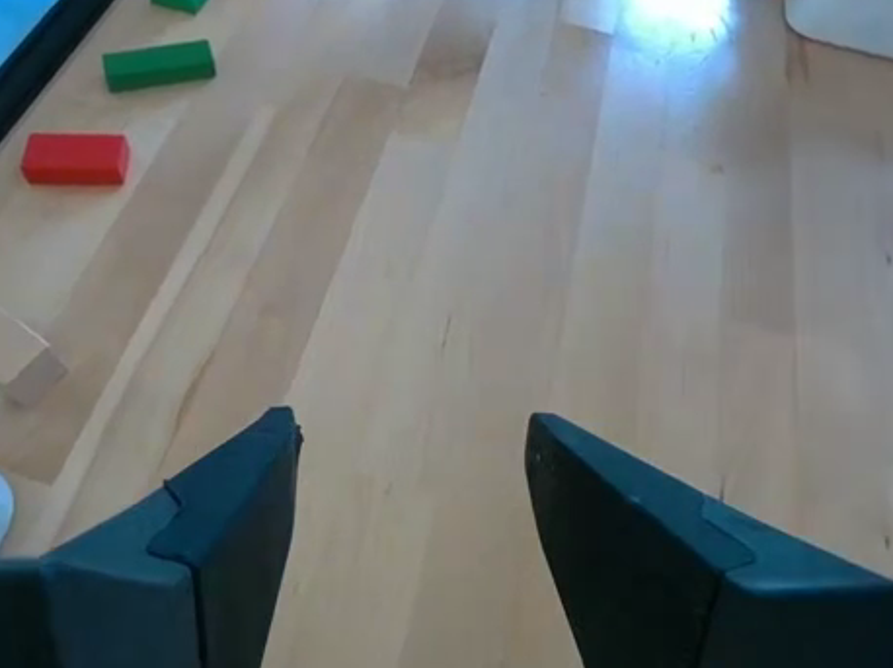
To reach the horizontal middle of the picture, the green block @ column 176, row 63 must slide right.
The green block @ column 176, row 63 is offset from the red block @ column 71, row 158, in the camera's directions, by 5.3 centimeters to the right, 8.1 centimeters up and 4.9 centimeters forward.
